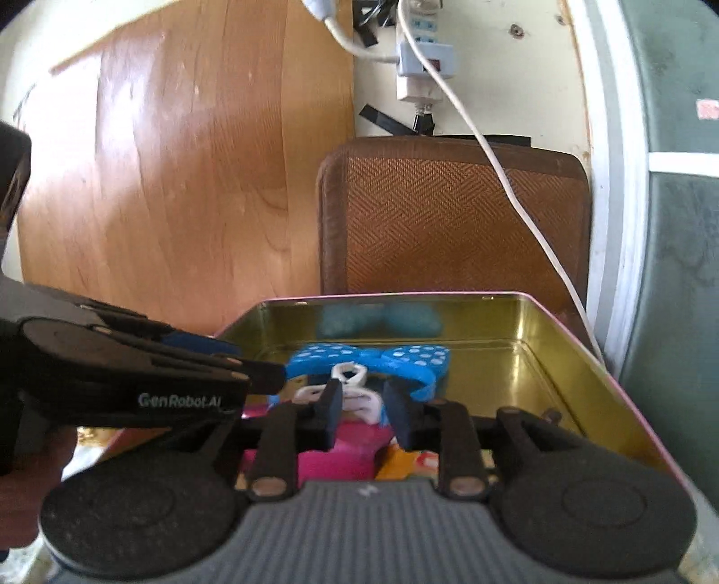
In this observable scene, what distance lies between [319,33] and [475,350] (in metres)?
0.431

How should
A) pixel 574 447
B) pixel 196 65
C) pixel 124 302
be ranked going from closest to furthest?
1. pixel 574 447
2. pixel 196 65
3. pixel 124 302

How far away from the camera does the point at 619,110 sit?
27.2 centimetres

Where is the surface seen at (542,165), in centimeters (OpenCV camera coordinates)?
(22.0, -18.4, 35.3)

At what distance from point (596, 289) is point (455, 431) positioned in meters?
0.443

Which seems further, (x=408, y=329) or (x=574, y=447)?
(x=408, y=329)

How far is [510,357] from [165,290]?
1.575 ft

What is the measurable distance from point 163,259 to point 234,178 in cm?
16.5

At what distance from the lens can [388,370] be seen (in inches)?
11.47

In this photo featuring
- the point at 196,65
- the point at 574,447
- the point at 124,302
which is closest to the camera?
the point at 574,447

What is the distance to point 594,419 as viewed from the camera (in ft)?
0.619

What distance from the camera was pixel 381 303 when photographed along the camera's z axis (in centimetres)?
36.6

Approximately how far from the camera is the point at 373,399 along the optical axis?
8.86 inches

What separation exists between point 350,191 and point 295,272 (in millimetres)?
129

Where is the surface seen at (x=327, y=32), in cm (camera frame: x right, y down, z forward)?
(-5.0, -34.4, 30.5)

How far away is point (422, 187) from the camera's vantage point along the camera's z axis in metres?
0.366

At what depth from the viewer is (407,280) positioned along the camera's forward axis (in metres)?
0.412

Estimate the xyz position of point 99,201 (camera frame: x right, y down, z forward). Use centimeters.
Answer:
(-42.1, -17.1, 37.7)

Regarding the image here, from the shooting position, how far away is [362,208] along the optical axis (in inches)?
14.95

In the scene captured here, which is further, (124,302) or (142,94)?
(124,302)

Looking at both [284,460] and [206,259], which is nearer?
[284,460]

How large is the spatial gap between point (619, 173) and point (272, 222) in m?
0.457

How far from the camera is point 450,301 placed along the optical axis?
0.355 m
